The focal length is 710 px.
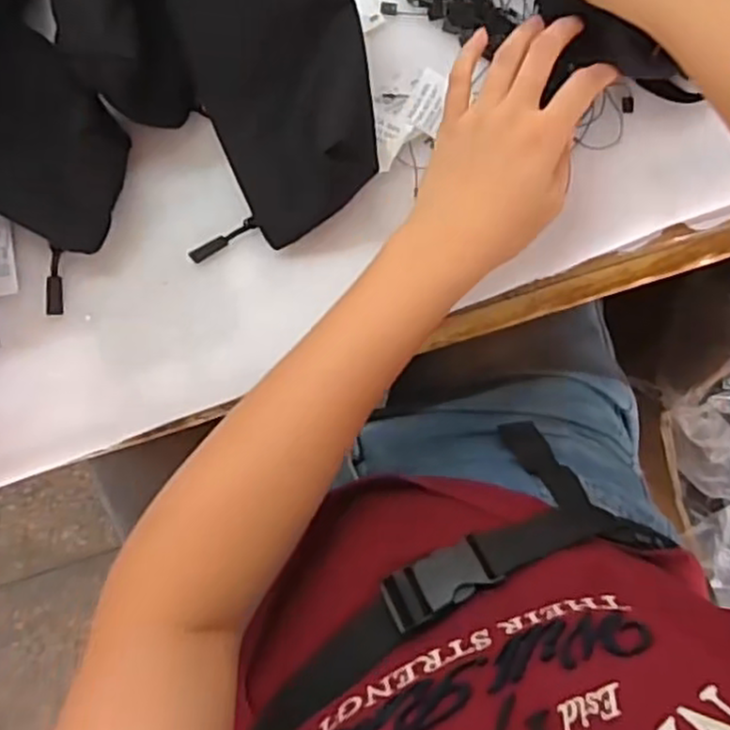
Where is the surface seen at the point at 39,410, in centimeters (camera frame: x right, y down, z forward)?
(-19.7, 2.4, 46.1)

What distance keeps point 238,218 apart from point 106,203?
0.075m

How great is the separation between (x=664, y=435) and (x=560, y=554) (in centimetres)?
31.1

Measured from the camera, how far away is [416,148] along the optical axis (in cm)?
43.6

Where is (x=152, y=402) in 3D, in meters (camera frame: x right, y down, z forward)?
(-0.129, 0.020, 0.457)

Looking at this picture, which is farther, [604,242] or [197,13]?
[604,242]

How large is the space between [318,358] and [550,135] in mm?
168

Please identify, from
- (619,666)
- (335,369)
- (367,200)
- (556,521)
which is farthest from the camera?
(367,200)

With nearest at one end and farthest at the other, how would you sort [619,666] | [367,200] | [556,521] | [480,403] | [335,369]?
[619,666]
[335,369]
[556,521]
[367,200]
[480,403]

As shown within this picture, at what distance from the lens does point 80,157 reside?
1.301 ft

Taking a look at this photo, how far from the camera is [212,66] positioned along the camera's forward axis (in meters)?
0.400

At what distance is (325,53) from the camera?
0.388 meters

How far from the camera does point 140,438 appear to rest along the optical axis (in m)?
0.463

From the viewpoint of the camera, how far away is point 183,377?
1.484 ft

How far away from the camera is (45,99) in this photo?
1.268 feet

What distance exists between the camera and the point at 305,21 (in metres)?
0.384

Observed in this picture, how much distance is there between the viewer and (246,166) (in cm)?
41.7

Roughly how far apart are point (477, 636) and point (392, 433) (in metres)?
0.190

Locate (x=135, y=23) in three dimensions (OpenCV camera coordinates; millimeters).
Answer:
(-126, -191, 385)

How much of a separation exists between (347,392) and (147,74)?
0.716 feet

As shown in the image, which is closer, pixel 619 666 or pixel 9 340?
pixel 619 666

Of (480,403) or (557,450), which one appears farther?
(480,403)

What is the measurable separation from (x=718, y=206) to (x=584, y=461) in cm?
19.0
